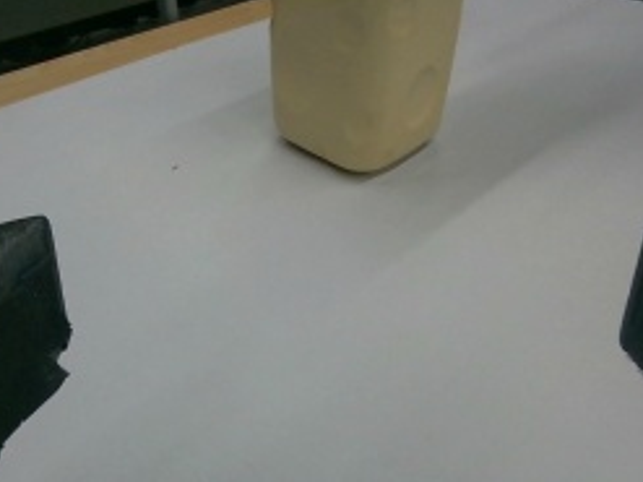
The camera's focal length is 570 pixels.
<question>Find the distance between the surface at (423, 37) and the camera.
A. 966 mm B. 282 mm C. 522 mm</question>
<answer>B</answer>
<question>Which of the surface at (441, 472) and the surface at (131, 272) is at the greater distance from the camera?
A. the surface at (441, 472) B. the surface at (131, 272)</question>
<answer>B</answer>
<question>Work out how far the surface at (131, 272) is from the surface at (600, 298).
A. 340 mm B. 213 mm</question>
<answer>B</answer>
